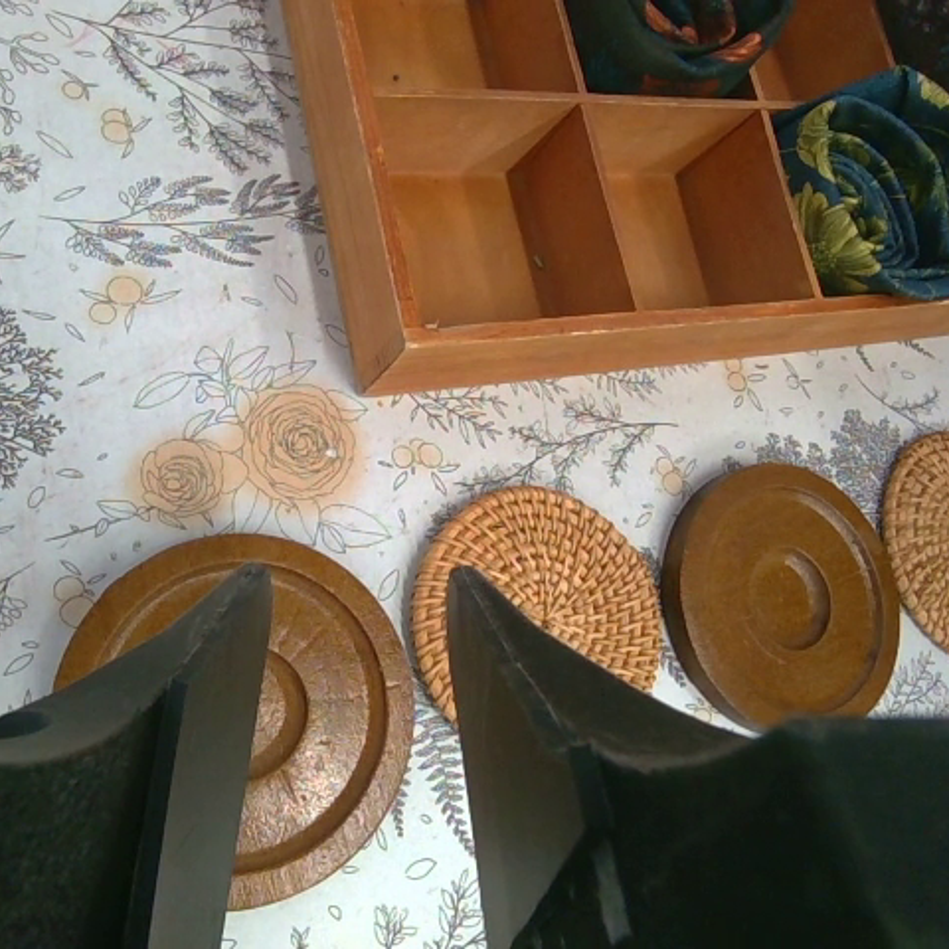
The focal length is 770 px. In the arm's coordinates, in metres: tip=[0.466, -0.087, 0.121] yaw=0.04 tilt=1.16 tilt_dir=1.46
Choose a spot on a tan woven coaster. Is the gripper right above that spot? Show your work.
Tan woven coaster: pixel (944, 499)
Spot straight below the gripper: (255, 625)
Offset right in the picture ~ 0.309 m
Offset up in the picture ~ 0.062 m
Picture right, in the arm's axes = (cos(yaw), sin(yaw)) = (cos(0.04), sin(0.04)) = (0.999, 0.040)
Picture up, in the arm's axes = (-sin(yaw), cos(yaw)) = (-0.040, 0.999)
Move = offset right * picture right + offset up * picture up = 0.309 * (0.999, 0.040) + 0.062 * (-0.040, 0.999) = (0.306, 0.074) m
Goal = tip + move = (0.466, -0.087) + (0.306, 0.074) = (0.772, -0.013) m
Distance to move = sqrt(0.306**2 + 0.074**2) = 0.315 m
Lined up (within 0.02 m)? 0.315 >= 0.02, so no
